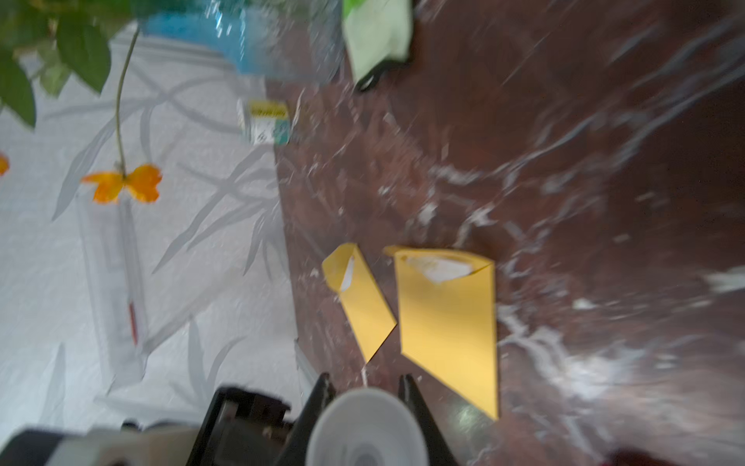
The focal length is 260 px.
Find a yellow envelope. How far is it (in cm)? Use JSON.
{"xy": [350, 280], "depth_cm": 37.0}
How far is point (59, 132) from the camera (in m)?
0.541
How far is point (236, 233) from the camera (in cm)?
70.0
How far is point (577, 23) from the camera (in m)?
0.123
